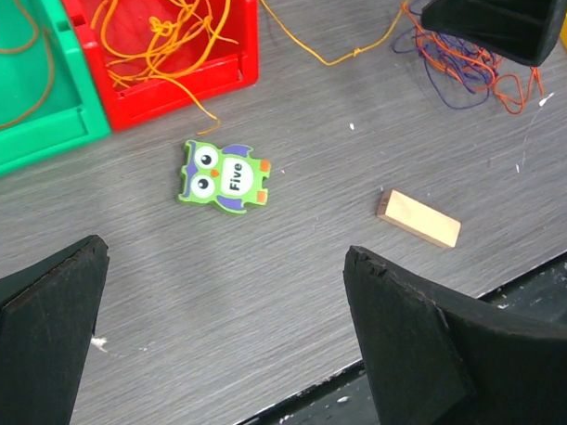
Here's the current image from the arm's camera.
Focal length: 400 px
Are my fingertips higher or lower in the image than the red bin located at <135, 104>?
In the image, the fingertips appear lower than the red bin located at <135, 104>.

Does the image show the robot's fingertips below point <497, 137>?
Yes.

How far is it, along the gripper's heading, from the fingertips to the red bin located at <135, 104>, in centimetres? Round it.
Roughly 15cm.

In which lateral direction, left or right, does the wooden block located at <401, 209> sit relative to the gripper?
The wooden block located at <401, 209>? right.

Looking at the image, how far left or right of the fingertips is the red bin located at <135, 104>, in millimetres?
It's 64mm left.

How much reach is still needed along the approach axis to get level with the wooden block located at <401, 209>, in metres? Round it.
About 0.14m, forward only.

